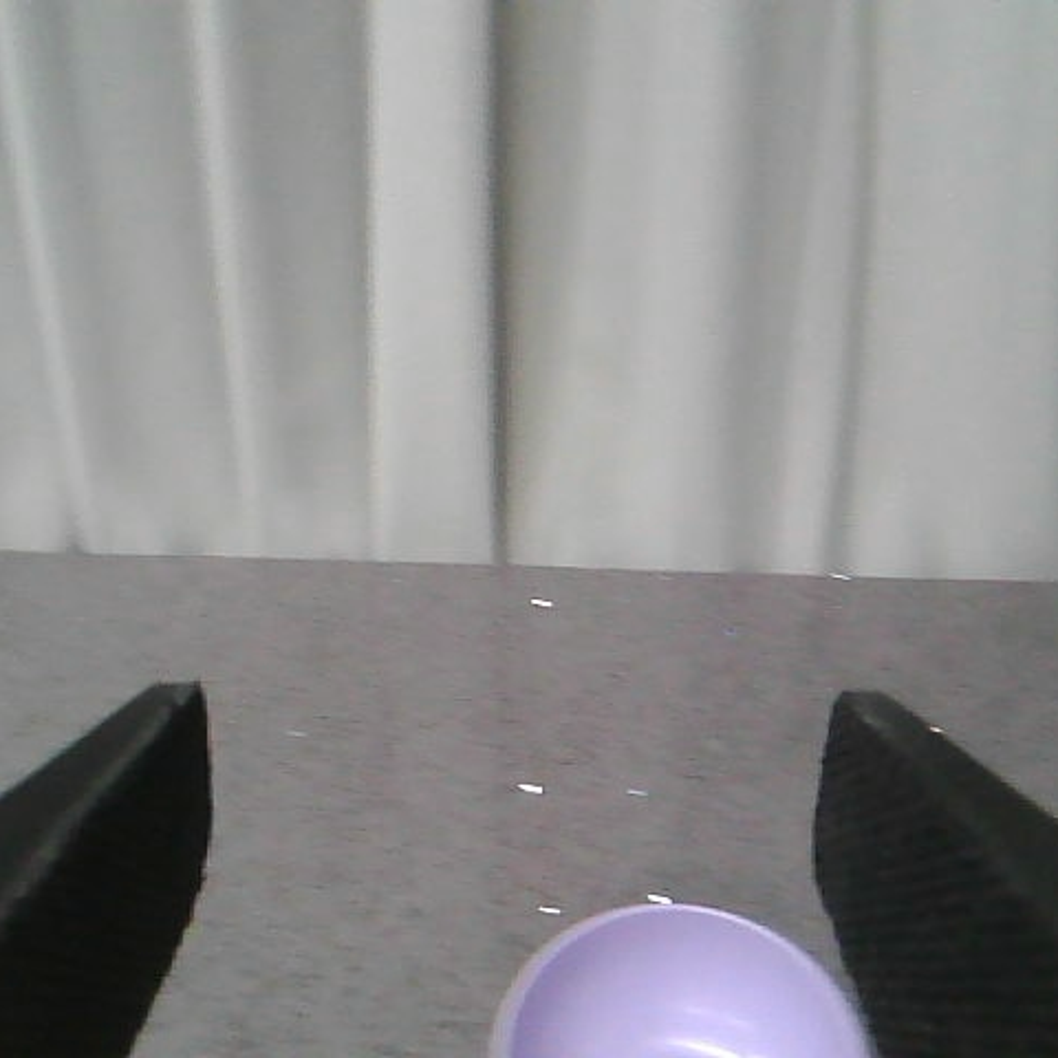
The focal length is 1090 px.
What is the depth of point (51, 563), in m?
0.84
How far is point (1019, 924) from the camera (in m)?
0.08
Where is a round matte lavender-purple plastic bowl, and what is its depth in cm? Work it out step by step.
Pixel: (649, 979)
Endpoints: (516, 980), (829, 980)
Span in pixels = 829 - 516 = 313 px
True span: about 12.3 cm
Depth = focal length * true span / span in pixels = 1090 * 12.3 / 313 = 42.8 cm
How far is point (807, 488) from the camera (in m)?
0.78
